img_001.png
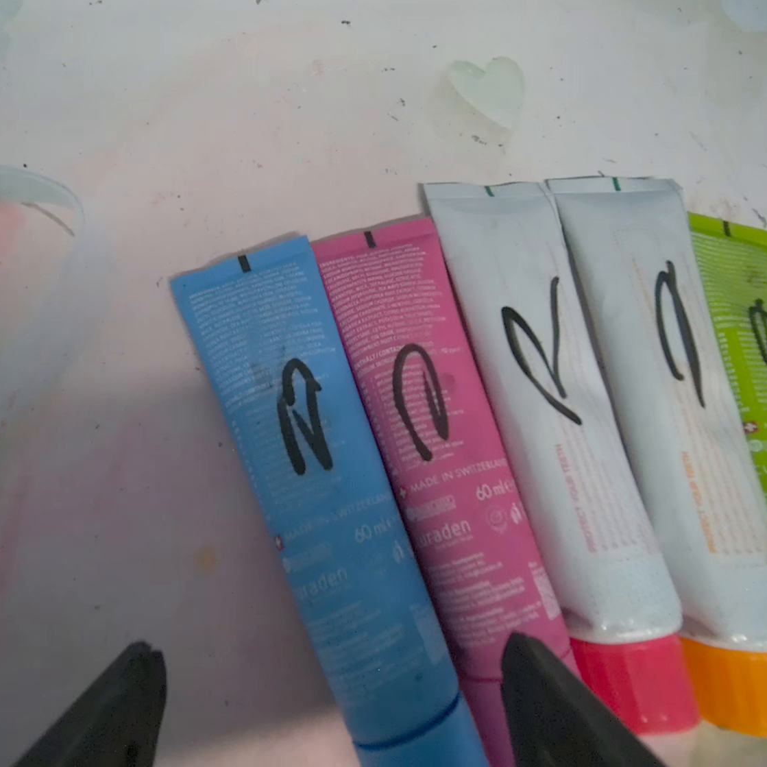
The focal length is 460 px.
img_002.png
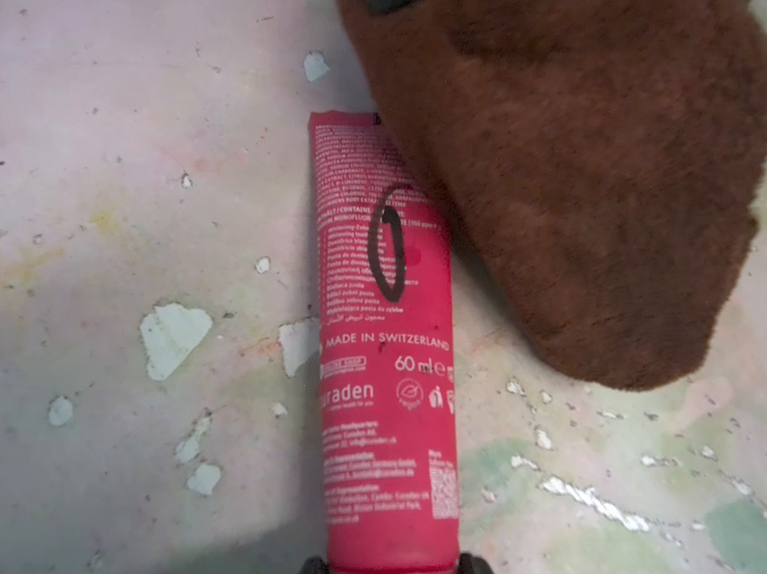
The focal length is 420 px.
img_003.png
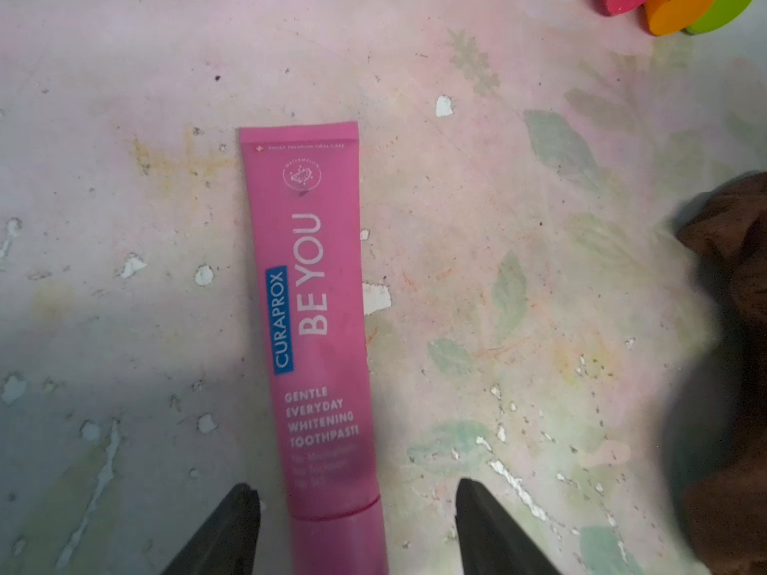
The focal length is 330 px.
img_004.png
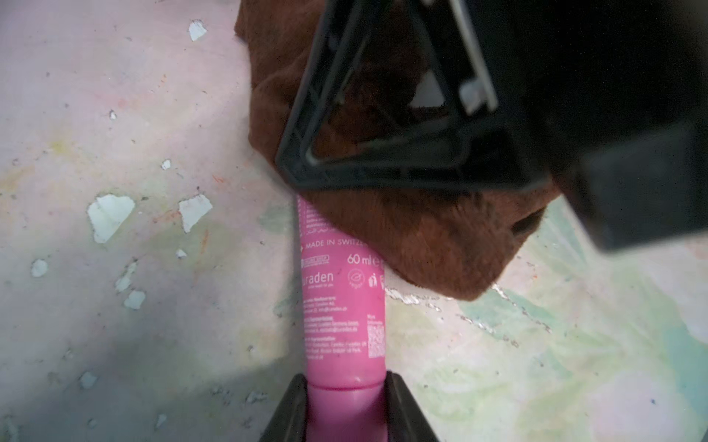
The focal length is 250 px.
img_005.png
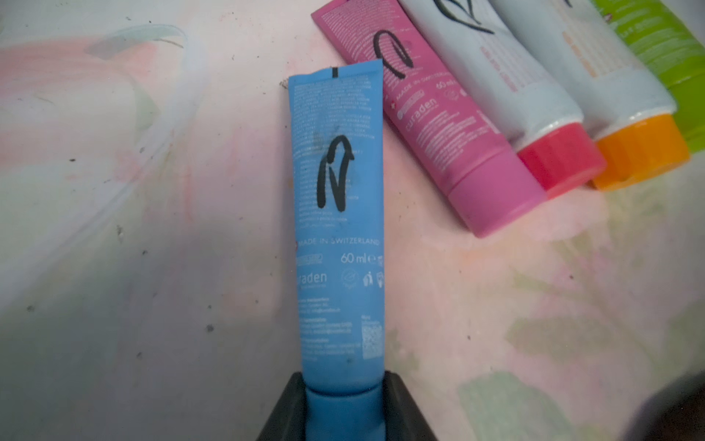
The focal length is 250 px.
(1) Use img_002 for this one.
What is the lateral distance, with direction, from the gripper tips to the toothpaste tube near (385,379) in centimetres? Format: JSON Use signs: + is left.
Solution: {"left_cm": 0.2}
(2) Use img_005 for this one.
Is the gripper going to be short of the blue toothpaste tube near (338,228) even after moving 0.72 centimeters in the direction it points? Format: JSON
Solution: {"value": true}
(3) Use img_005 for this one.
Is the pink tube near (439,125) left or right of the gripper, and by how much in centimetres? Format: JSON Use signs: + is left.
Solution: {"left_cm": -3.9}
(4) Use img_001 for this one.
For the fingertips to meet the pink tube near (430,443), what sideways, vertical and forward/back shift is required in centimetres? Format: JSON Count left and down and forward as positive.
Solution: {"left_cm": -2.7, "down_cm": -1.7, "forward_cm": 4.4}
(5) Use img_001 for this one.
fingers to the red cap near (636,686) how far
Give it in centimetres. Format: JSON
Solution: {"value_cm": 7.7}
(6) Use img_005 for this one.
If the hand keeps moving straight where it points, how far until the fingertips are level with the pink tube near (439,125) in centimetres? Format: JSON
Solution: {"value_cm": 4.9}
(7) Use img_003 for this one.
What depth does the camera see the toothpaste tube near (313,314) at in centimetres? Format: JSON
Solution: {"value_cm": 10.6}
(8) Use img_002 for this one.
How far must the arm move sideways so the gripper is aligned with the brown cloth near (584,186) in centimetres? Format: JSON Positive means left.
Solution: {"left_cm": -4.5}
